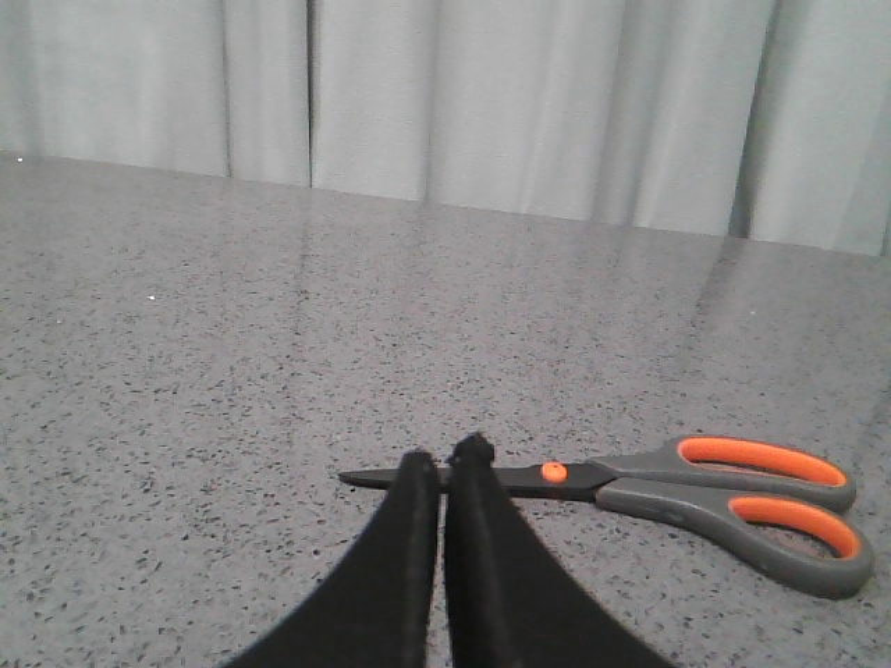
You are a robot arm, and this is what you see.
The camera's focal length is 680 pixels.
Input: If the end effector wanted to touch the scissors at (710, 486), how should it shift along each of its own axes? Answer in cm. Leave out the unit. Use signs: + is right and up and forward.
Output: 10.6, -9.0, 13.1
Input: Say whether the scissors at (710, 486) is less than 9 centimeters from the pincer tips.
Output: no
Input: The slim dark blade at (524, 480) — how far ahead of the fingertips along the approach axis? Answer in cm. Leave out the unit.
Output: 12.4
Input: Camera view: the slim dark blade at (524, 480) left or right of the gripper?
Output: right
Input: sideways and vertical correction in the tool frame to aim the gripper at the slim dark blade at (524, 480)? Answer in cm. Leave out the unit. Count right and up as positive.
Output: 3.2, -8.2
